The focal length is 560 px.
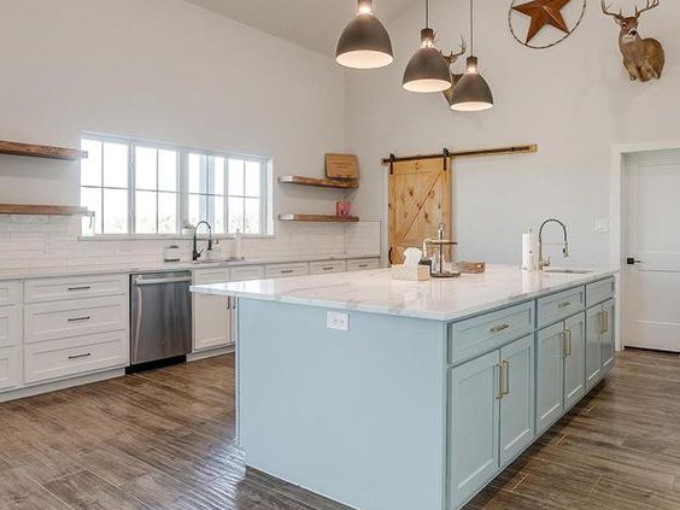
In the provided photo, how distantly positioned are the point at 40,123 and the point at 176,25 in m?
1.76

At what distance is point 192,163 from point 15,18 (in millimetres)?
1981

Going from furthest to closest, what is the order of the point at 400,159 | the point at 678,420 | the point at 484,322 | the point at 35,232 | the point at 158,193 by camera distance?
1. the point at 400,159
2. the point at 158,193
3. the point at 35,232
4. the point at 678,420
5. the point at 484,322

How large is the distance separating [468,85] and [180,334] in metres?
3.22

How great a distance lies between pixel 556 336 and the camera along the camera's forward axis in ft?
10.3

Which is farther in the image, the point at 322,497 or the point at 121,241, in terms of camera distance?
the point at 121,241

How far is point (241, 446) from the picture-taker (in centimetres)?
285

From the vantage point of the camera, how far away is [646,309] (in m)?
5.48

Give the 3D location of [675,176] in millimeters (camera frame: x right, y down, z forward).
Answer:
(3204, -749, 5284)

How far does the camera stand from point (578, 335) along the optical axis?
11.4 ft

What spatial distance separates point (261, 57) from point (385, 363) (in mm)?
5085

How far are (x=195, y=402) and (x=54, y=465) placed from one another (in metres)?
1.15

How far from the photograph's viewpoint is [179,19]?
218 inches

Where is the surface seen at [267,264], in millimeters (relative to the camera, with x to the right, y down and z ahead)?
(-750, 98, 5719)

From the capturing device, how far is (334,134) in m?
7.40

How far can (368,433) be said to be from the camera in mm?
2329

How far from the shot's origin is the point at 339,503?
8.07ft

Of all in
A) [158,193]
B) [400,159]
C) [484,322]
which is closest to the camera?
[484,322]

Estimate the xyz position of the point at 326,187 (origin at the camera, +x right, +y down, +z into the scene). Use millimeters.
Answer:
(-182, -888, 7286)

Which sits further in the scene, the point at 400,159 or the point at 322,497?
the point at 400,159

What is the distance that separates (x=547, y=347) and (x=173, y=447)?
214cm

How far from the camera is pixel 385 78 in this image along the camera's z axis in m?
7.08

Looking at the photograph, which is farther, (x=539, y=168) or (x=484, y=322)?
(x=539, y=168)
